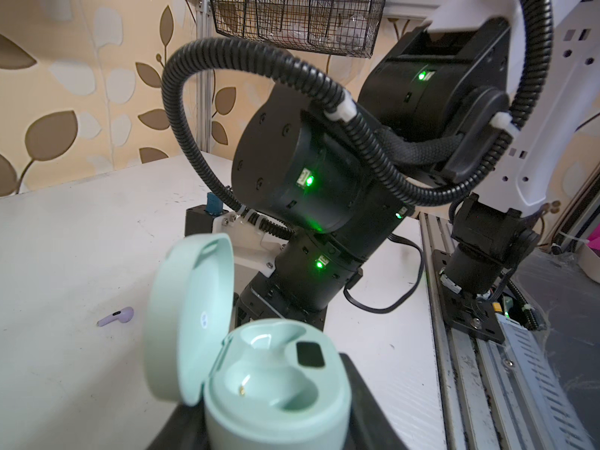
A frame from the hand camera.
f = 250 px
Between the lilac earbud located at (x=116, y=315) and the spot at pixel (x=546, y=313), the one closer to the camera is the lilac earbud located at (x=116, y=315).
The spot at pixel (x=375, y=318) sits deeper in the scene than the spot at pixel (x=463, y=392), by 7 centimetres.
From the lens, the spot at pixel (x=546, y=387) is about 31 centimetres away.
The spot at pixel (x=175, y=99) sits 13 centimetres from the camera.
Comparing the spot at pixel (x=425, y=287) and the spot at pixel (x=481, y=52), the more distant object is the spot at pixel (x=425, y=287).
